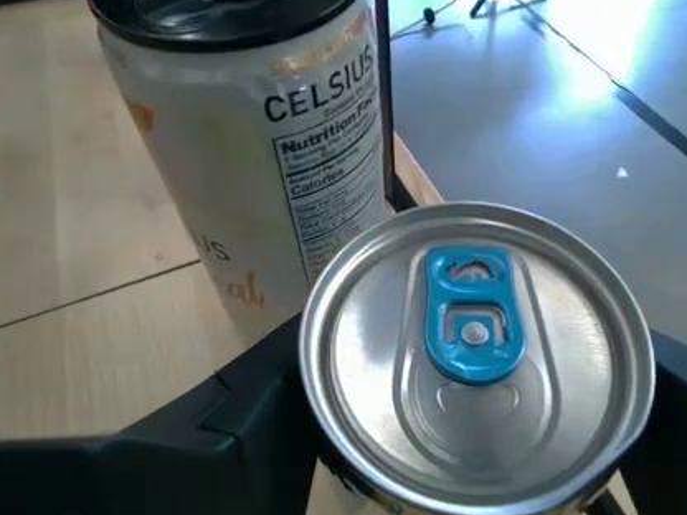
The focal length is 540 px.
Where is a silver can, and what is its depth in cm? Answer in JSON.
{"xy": [478, 362], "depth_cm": 7.7}
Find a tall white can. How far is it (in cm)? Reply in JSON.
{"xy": [235, 22], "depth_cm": 9.8}
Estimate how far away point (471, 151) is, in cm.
172.6
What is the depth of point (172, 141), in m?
0.109
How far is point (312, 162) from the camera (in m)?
0.115
